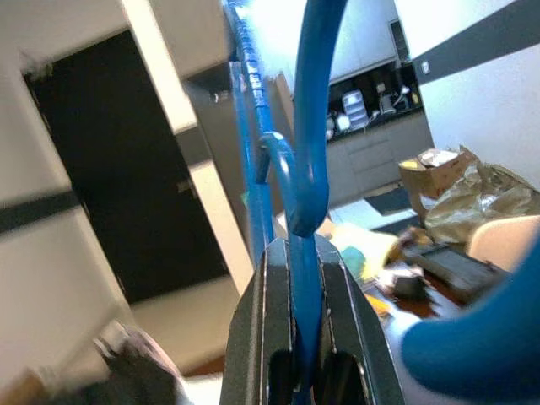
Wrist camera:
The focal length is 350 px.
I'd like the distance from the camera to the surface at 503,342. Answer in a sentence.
It's about 6.5 cm away.
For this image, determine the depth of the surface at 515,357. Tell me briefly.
6.4 cm, roughly.
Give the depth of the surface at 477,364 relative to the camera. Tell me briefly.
Looks like 6.5 cm.
